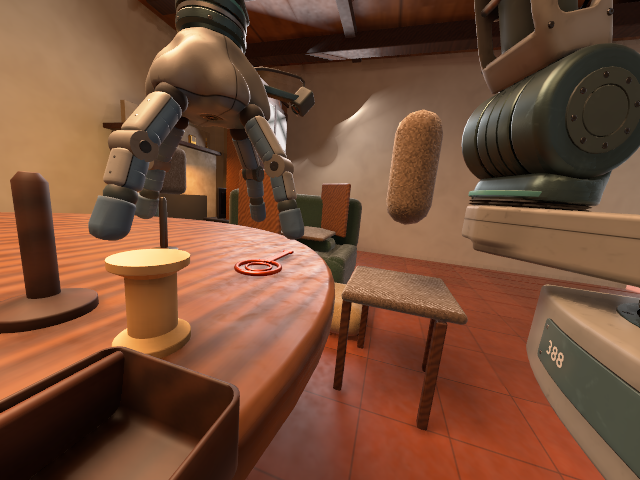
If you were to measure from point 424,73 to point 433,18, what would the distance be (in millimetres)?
804

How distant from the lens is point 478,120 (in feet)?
0.898

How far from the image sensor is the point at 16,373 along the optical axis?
0.617ft

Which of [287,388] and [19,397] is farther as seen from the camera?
[287,388]

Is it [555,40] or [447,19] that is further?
[447,19]

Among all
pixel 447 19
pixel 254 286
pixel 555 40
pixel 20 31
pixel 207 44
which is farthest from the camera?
pixel 447 19

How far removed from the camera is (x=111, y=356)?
143mm

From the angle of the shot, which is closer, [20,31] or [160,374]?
[160,374]

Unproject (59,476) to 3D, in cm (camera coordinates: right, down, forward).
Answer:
(-13.3, 12.1, 12.0)

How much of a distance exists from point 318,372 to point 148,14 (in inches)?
190.27

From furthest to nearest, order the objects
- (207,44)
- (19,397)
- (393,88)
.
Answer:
(393,88) > (207,44) > (19,397)

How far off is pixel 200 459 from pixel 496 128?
0.347 metres

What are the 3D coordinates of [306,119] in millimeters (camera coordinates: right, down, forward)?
(-248, -2217, 4307)

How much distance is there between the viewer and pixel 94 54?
2695 millimetres

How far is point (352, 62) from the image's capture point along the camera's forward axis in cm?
382.3

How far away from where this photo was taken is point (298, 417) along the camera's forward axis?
38.22 inches

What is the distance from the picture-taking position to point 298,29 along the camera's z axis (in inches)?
130.59

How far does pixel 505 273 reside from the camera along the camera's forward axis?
3642 mm

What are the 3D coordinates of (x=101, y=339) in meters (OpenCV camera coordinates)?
(-0.221, 0.101, 0.237)

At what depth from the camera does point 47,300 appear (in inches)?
10.34

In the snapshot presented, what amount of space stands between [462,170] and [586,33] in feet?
13.651

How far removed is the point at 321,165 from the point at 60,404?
4.480 m

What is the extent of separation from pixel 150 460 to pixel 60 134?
3807 mm
